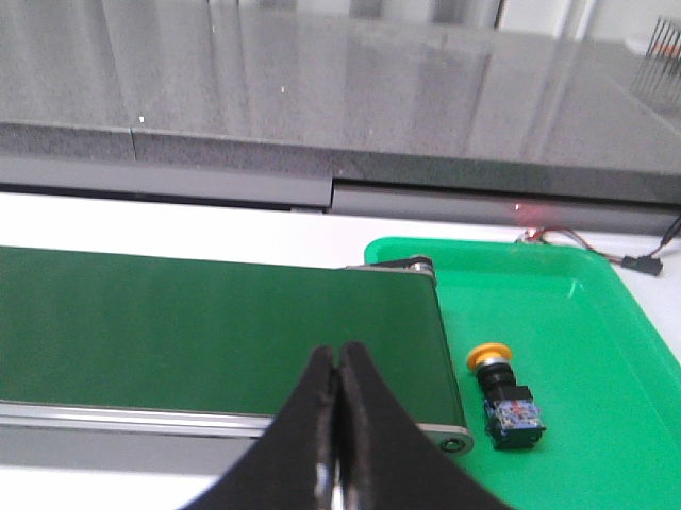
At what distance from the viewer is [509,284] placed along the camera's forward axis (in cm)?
55.7

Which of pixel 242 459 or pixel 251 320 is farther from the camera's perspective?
pixel 251 320

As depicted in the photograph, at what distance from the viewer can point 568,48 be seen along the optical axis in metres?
1.012

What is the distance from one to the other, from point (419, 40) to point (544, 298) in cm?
60.1

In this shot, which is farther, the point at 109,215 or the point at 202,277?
the point at 109,215

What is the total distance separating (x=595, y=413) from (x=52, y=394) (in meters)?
0.404

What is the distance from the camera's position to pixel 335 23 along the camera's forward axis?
101.1 centimetres

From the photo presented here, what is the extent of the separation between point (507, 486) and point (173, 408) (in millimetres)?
238

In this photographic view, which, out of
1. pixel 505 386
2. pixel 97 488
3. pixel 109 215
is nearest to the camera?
pixel 97 488

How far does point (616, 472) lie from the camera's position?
390mm

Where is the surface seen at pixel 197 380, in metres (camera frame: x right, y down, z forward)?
(-0.091, 0.091, 0.345)

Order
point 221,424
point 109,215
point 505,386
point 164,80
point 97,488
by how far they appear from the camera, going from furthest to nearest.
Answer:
1. point 164,80
2. point 109,215
3. point 505,386
4. point 97,488
5. point 221,424

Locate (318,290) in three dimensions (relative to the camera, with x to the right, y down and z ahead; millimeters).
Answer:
(-15, 39, 424)

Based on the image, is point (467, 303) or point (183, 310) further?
point (467, 303)

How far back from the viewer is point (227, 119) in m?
0.612

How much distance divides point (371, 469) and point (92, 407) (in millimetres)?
307

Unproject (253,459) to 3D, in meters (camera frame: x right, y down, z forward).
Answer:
(-0.011, 0.029, 0.071)

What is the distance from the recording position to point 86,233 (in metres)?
0.568

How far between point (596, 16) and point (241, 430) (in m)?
1.106

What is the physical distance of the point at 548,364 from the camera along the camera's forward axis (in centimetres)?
47.2

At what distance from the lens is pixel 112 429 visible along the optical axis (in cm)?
32.7

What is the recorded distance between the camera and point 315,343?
14.92 inches

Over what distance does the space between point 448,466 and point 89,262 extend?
0.417 m
